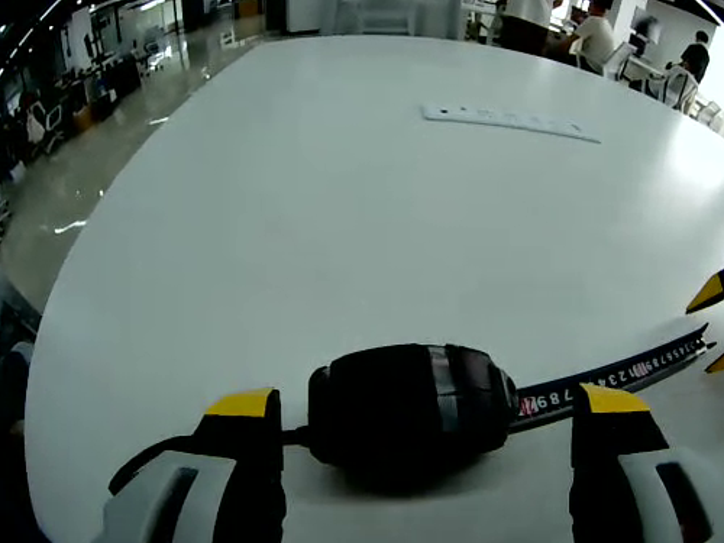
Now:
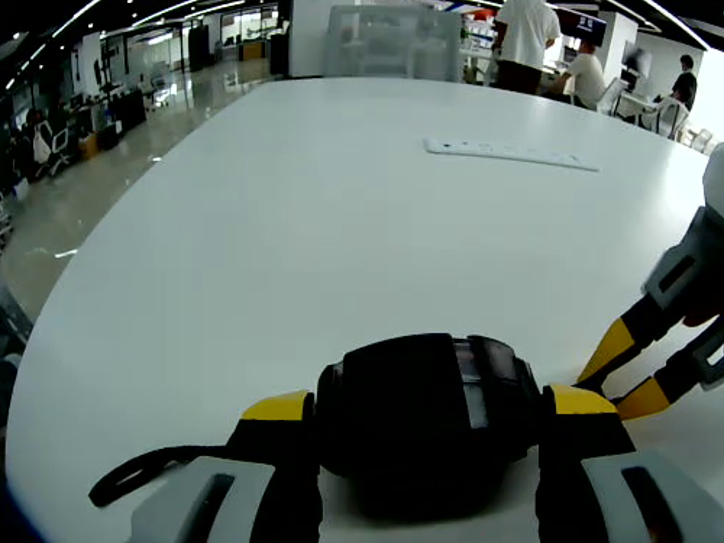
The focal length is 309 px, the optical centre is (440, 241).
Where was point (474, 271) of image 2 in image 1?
[467, 252]
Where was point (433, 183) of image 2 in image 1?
[430, 154]
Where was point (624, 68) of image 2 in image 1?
[633, 33]
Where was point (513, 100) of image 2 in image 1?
[516, 62]
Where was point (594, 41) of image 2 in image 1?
[603, 3]
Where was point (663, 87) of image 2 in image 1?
[673, 55]
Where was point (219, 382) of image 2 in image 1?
[222, 371]
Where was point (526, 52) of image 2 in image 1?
[532, 11]
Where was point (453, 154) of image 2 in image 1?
[451, 121]
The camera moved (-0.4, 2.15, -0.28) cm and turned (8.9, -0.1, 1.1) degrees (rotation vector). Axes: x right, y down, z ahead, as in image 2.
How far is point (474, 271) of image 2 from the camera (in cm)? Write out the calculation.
Same point in image 1: (467, 252)
Lens distortion: small
With the camera's turn undone = (467, 252) rotated by (-8.9, 0.1, -1.1) degrees = (469, 300)
Disparity in y = 300 - 271 = 29 px
Pixels from centre = 300 - 241 = 59 px
Depth = (focal length * move down - pixels from centre * move ahead) / disparity = (309 * 2.15 - 59 * (-0.28)) / 29 = (664.35 - (-16.52)) / 29 = 680.87 / 29 = 23.5 cm
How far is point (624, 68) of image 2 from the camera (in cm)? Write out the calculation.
Same point in image 1: (633, 33)
Lens distortion: too large to triangulate
Depth ~ 313.6 cm
